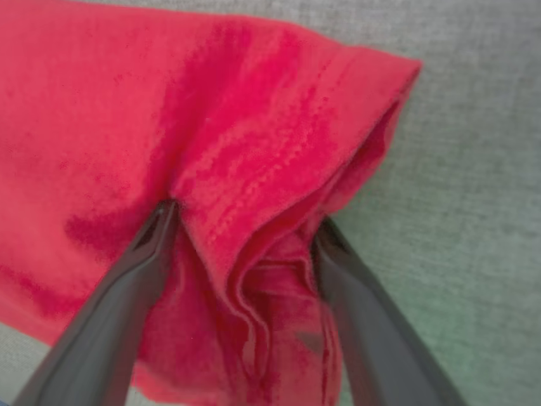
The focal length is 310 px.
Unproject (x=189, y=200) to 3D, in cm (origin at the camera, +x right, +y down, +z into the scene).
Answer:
(-2.7, -0.1, 10.0)

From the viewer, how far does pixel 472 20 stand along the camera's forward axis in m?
0.081

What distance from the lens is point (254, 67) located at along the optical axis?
0.294ft

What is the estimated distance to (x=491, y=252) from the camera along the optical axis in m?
0.089

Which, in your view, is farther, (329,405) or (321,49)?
(329,405)

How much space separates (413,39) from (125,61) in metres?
0.086

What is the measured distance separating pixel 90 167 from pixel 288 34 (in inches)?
3.14

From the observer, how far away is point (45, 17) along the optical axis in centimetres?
9.8

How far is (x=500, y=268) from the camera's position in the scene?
3.52 inches

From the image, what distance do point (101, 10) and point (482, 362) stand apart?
16.1cm

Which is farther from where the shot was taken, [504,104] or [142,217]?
[142,217]

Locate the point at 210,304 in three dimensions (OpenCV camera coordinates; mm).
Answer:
(-20, 34, 106)

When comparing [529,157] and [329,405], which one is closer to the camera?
[529,157]

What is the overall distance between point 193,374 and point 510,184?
11.2 centimetres

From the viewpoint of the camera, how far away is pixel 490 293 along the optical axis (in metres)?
0.091

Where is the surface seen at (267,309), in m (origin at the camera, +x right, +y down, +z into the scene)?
(-0.001, 0.035, 0.104)

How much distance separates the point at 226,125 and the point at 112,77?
4.3cm

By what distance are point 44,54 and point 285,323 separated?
0.126 meters

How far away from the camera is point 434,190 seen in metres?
0.089

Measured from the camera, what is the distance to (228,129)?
0.094m

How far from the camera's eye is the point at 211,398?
11.0 centimetres
